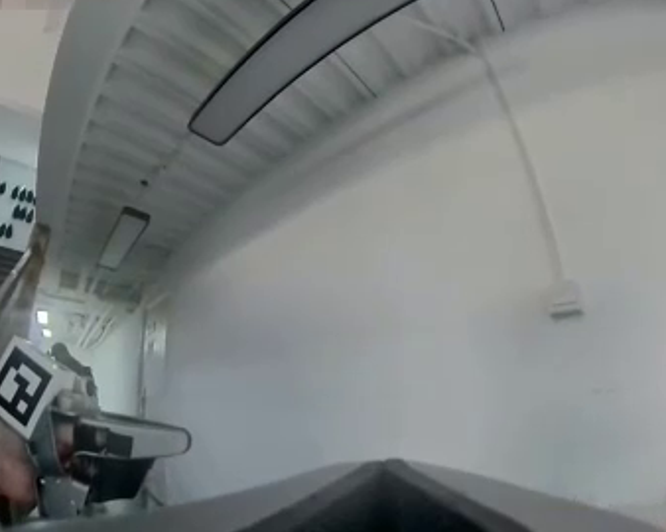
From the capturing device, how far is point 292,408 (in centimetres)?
128.0

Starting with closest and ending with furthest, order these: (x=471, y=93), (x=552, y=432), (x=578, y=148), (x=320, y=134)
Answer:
(x=552, y=432) < (x=578, y=148) < (x=471, y=93) < (x=320, y=134)

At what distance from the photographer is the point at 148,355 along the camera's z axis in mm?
2941

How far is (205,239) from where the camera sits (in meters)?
2.511

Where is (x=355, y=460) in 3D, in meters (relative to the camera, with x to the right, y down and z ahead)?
(0.068, 0.734, 0.981)

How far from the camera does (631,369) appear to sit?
1.676 feet

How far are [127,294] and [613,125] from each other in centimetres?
478.1

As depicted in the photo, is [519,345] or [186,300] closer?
[519,345]

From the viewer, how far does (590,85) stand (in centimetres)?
80.0

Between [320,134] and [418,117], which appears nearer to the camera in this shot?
[418,117]

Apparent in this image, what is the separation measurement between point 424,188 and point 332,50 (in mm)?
630

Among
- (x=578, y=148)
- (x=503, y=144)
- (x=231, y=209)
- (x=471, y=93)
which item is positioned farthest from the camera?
(x=231, y=209)

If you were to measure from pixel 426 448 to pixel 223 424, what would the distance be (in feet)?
4.374

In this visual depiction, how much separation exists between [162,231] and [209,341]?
147.7 cm

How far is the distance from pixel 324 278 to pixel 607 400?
3.844 ft

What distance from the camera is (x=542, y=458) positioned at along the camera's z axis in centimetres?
58.5

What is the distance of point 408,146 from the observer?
1.280 meters

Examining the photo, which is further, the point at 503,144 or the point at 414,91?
the point at 414,91

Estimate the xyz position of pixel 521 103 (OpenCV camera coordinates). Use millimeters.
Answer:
(696, -662, 973)

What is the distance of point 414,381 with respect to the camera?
0.930m

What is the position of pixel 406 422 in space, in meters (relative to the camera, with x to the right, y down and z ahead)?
(0.243, 0.531, 0.898)

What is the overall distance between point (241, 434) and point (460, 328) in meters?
1.343

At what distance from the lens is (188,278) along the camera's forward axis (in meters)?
2.568
